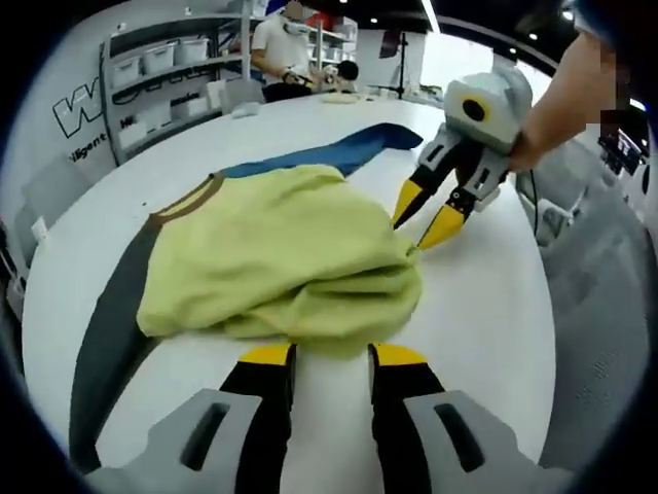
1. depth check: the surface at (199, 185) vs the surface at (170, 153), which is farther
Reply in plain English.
The surface at (170, 153) is the more distant one.
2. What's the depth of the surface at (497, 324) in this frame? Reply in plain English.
0.143 metres.
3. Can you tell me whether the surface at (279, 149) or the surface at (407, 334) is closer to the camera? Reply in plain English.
That would be the surface at (407, 334).
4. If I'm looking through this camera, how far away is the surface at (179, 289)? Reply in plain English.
Approximately 0.151 metres.
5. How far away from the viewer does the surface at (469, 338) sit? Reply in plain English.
0.138 metres, roughly.
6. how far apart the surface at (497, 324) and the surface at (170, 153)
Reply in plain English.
About 0.772 metres apart.
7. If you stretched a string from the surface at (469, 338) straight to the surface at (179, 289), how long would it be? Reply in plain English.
Somewhere around 0.242 metres.
